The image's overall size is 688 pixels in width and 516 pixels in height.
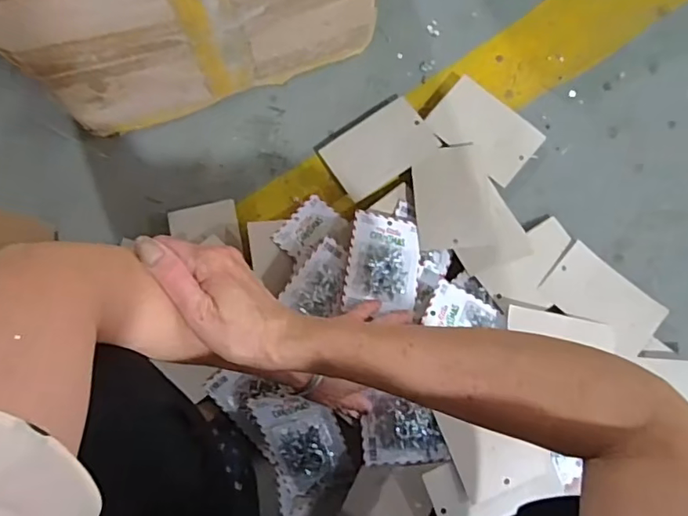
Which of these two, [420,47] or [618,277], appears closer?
[618,277]

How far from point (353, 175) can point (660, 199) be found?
372 millimetres

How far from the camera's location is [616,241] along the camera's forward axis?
648mm

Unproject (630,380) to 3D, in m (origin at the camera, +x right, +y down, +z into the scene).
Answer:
(0.160, 0.068, 0.301)

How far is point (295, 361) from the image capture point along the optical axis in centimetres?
33.9

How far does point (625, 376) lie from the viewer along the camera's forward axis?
0.302 metres

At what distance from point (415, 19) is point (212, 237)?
38.0cm

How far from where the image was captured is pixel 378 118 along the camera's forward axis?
0.675 metres

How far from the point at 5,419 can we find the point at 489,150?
0.566 m

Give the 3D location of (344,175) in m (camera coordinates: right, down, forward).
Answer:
(0.000, -0.101, 0.660)

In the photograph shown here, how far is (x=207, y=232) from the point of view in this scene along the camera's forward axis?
2.129 ft

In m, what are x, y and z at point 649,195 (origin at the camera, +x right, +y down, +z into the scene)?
(0.368, -0.075, 0.651)

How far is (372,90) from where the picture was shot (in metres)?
0.685

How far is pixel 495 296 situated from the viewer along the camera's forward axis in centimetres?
60.6

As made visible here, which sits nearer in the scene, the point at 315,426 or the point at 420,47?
the point at 315,426

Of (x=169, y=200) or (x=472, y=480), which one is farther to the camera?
(x=169, y=200)

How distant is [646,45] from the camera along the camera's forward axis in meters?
0.675

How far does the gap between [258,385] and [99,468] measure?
341mm

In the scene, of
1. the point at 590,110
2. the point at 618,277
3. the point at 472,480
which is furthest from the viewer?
the point at 590,110

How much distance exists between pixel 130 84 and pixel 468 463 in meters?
0.535

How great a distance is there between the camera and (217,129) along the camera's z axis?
2.245 ft

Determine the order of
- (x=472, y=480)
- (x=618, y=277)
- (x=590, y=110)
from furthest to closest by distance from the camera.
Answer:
(x=590, y=110) → (x=618, y=277) → (x=472, y=480)

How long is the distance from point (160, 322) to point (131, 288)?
3.3 cm
